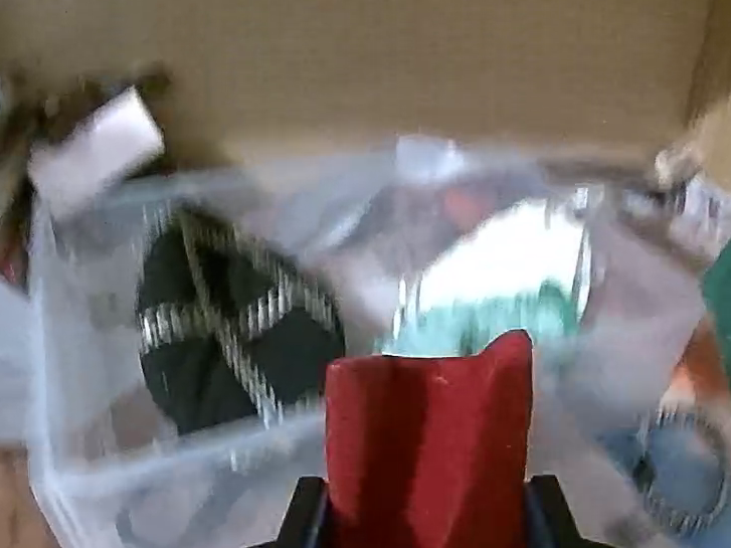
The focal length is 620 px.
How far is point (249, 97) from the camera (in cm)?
35.9
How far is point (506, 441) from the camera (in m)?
0.121
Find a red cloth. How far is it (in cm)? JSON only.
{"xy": [421, 435], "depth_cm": 12.2}
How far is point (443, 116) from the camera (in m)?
0.421
